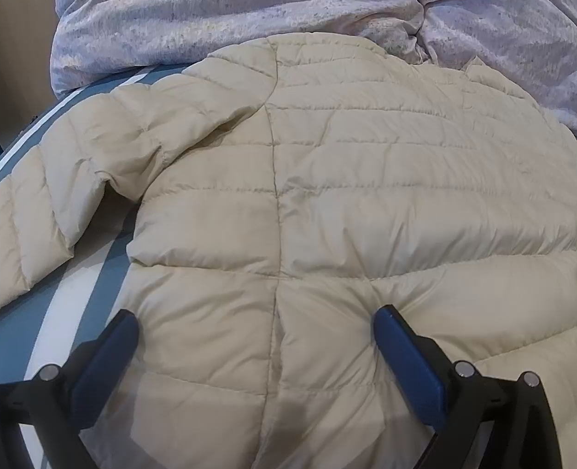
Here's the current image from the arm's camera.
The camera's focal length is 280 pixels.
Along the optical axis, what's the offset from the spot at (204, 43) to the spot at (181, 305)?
-209 millimeters.
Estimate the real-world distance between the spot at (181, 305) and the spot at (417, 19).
476 millimeters.
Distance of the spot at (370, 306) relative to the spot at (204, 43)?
379 millimeters.
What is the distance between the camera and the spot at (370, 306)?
100 millimeters.
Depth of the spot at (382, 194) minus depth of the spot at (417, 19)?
-175 millimeters.
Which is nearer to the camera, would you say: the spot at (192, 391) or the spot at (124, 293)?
The spot at (192, 391).
